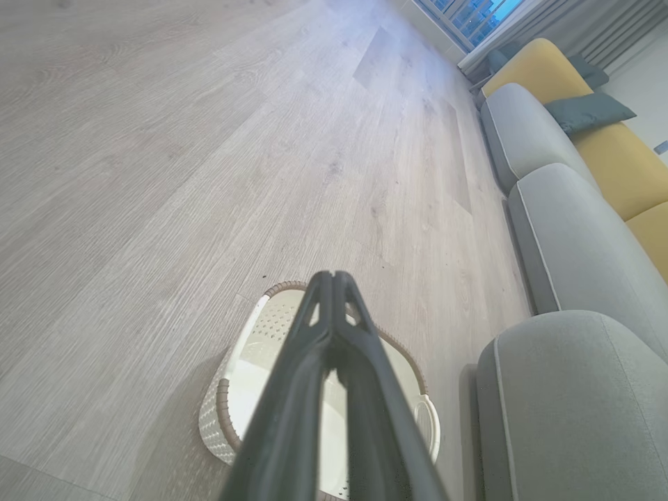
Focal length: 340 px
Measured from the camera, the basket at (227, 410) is 36.0 centimetres away.
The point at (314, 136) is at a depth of 103.7 centimetres.
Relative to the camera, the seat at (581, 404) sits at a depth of 57.4 centimetres.
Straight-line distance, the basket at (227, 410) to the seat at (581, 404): 59.0 centimetres.
